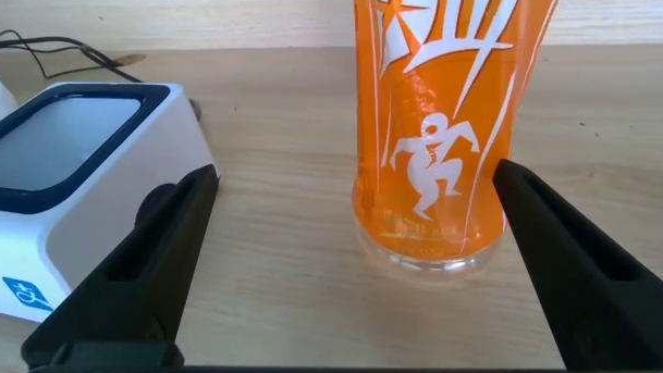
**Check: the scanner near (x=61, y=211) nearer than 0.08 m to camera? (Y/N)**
N.

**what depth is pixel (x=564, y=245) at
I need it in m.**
Around 0.084 m.

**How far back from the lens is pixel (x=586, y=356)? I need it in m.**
Around 0.076 m.

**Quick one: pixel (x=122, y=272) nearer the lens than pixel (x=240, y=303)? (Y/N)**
Y.

